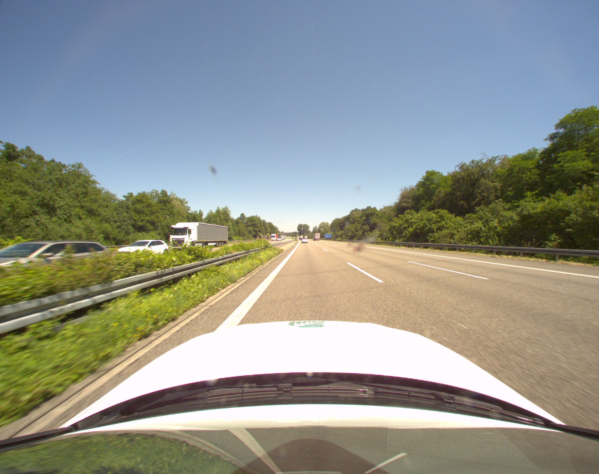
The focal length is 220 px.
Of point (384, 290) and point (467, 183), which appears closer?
point (384, 290)

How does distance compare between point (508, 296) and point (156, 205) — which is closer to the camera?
point (508, 296)

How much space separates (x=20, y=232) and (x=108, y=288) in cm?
2708

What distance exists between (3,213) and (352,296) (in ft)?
96.4

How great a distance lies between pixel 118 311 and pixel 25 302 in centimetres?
101

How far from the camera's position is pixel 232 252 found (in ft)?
37.2

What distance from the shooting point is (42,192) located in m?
22.8

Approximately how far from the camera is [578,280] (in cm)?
715

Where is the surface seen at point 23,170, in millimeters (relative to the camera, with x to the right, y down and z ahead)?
(-29877, -6888, 23926)

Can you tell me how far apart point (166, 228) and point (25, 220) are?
2074 centimetres

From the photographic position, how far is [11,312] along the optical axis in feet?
8.77

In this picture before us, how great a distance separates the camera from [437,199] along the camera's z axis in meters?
53.2

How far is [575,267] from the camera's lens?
32.4 feet

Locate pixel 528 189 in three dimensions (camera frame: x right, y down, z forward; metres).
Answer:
(32.07, -6.54, 32.03)

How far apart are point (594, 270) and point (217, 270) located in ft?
48.1

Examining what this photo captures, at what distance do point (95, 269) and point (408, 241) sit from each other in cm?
3684

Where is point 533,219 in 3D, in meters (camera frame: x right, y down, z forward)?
(17.36, -1.18, 16.96)

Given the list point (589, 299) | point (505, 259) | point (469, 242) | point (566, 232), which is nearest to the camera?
point (589, 299)

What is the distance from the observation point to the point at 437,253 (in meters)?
19.0

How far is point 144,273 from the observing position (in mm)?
5103

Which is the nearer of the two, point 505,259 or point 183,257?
point 183,257

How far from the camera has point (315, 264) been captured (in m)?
12.6

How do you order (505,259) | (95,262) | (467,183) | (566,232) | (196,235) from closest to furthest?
(95,262) → (505,259) → (566,232) → (196,235) → (467,183)
